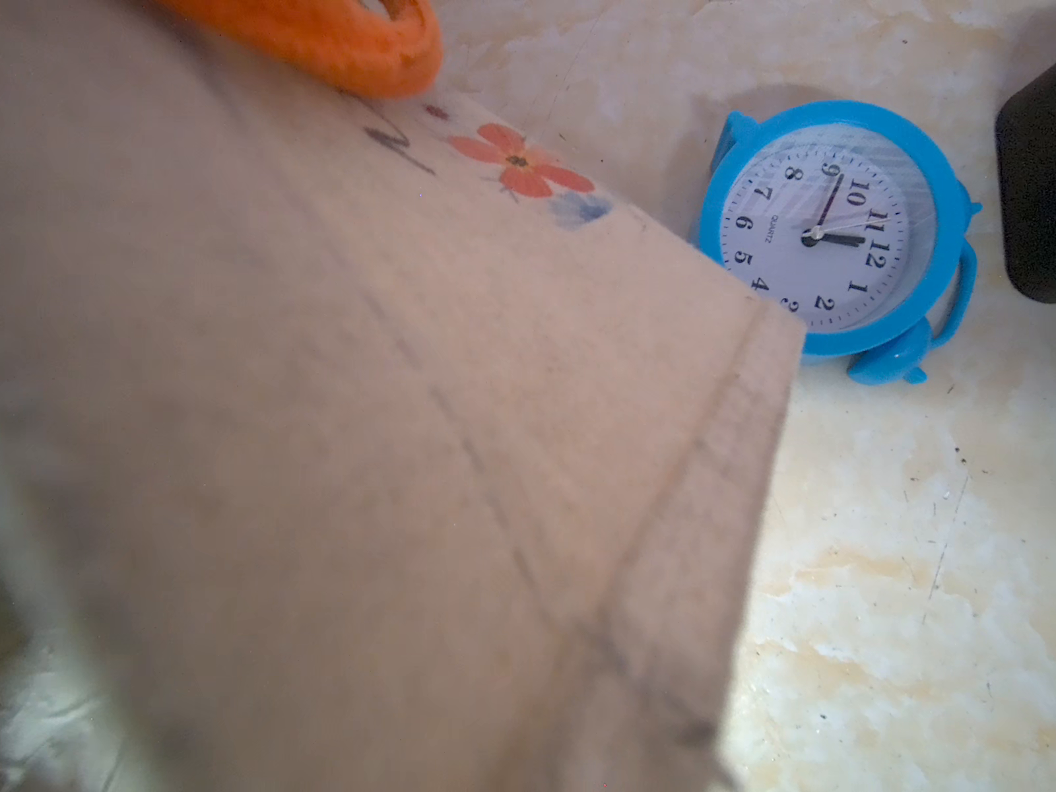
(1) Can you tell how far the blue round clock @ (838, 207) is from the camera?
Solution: 19.8 cm
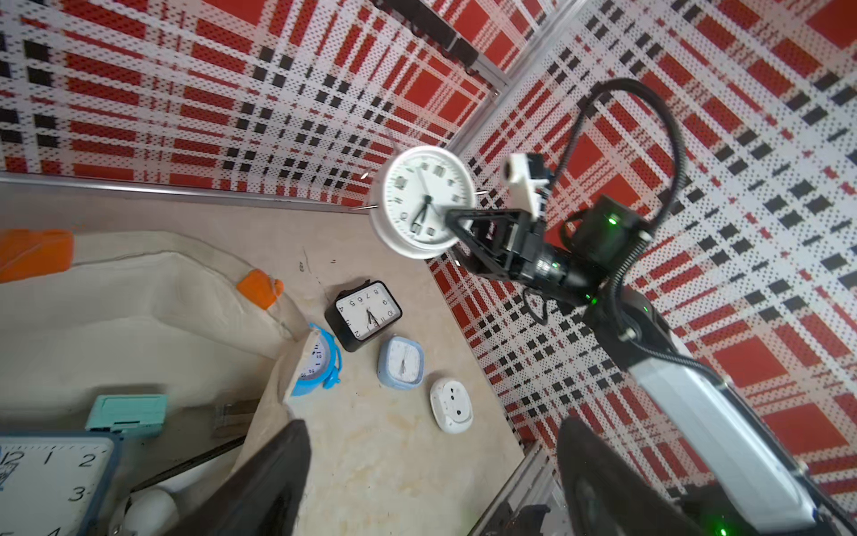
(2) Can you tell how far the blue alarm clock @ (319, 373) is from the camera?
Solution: 49.8 cm
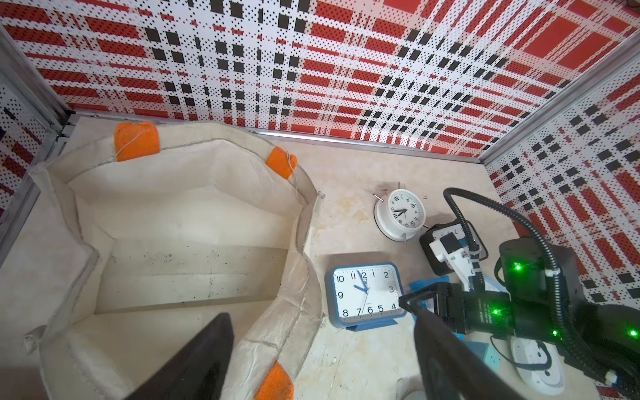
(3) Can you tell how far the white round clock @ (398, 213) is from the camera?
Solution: 52.6 cm
